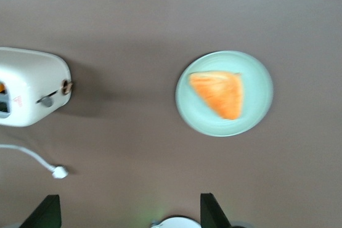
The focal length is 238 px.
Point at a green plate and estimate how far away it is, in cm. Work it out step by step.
Position in the image: (256, 109)
Edges: (175, 93), (273, 93)
Apparent span = 273 - 175 = 98 px
True span ~ 21.2 cm
Depth = focal length * true span / apparent span = 238 * 21.2 / 98 = 51.5 cm
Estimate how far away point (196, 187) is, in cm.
65.2
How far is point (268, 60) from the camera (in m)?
0.500
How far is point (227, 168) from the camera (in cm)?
61.3
